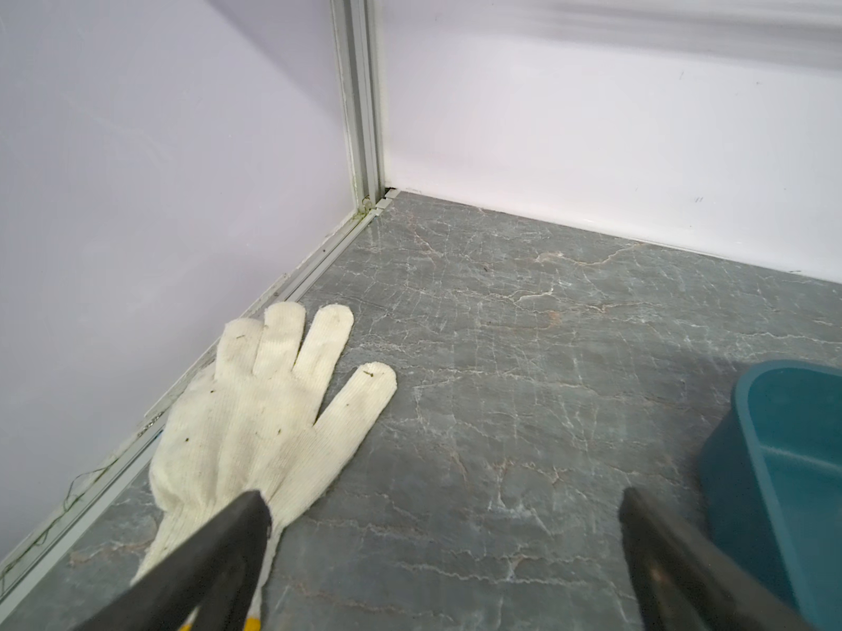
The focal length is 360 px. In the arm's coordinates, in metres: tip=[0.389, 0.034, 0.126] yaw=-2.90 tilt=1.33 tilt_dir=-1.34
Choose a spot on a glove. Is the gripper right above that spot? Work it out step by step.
Glove: at (246, 439)
Where the gripper would land: (424, 621)
Error right in the picture: about -0.113 m
Error up in the picture: about 0.082 m
Picture right, in the arm's axes = (cos(yaw), sin(yaw)) = (cos(-2.90), sin(-2.90)) = (-0.971, -0.239)
Picture up, in the arm's axes = (-sin(yaw), cos(yaw)) = (0.239, -0.971)
Move = error right * picture right + error up * picture up = -0.113 * (-0.971, -0.239) + 0.082 * (0.239, -0.971) = (0.129, -0.053) m
Target = tip + move = (0.389, 0.034) + (0.129, -0.053) = (0.518, -0.019) m
Distance to move = sqrt(0.129^2 + (-0.053)^2) = 0.139 m
Lined up (within 0.02 m)? 0.139 >= 0.02, so no
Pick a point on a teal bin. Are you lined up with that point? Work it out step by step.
Teal bin: at (817, 458)
Where the gripper would land: (424, 621)
Error right in the picture: about 0.244 m
Error up in the picture: about 0.071 m
Picture right, in the arm's axes = (cos(yaw), sin(yaw)) = (cos(-2.90), sin(-2.90)) = (-0.971, -0.239)
Picture up, in the arm's axes = (-sin(yaw), cos(yaw)) = (0.239, -0.971)
Move = error right * picture right + error up * picture up = 0.244 * (-0.971, -0.239) + 0.071 * (0.239, -0.971) = (-0.220, -0.127) m
Target = tip + move = (0.389, 0.034) + (-0.220, -0.127) = (0.169, -0.093) m
Distance to move = sqrt((-0.220)^2 + (-0.127)^2) = 0.254 m
Lined up (within 0.02 m)? 0.254 >= 0.02, so no
